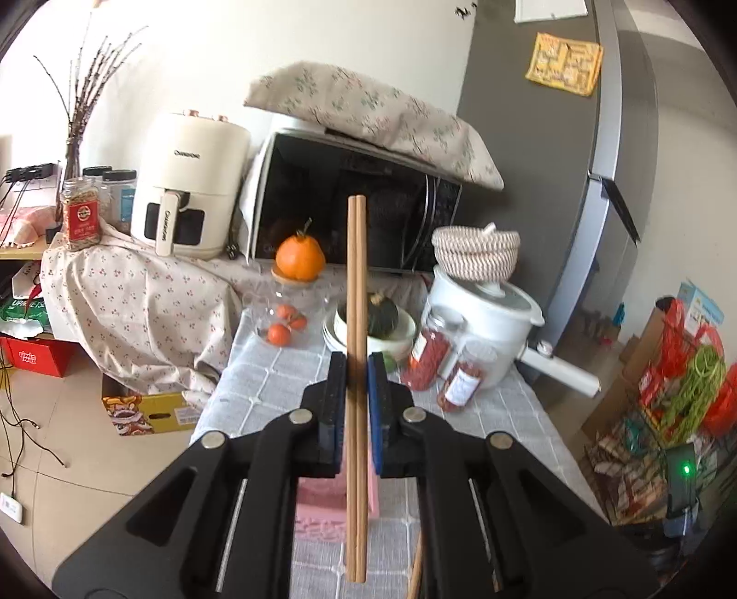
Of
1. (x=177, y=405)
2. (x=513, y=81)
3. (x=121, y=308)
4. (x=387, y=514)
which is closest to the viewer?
(x=387, y=514)

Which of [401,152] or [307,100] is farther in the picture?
[401,152]

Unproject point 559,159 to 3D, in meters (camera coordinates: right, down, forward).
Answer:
(0.515, -0.330, 0.524)

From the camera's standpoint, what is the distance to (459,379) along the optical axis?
40.6 cm

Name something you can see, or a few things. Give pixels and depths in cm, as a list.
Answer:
- pink utensil holder (323,500): 24.4 cm
- microwave (322,192): 51.0 cm

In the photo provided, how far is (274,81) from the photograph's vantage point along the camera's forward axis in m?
0.339

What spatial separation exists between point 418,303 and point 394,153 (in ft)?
1.330

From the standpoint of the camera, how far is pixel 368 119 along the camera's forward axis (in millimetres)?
453

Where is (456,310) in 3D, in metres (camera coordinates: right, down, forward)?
(0.169, 0.034, 0.454)

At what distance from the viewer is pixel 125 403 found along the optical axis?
1.396ft

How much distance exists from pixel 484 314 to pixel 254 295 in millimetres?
435

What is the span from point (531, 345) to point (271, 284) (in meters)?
0.512

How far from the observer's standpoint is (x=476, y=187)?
786mm

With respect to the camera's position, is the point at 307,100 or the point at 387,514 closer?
the point at 387,514

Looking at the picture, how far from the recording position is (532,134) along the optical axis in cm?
58.3

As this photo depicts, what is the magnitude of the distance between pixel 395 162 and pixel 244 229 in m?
0.343

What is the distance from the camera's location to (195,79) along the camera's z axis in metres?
0.523

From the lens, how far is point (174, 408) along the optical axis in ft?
1.667
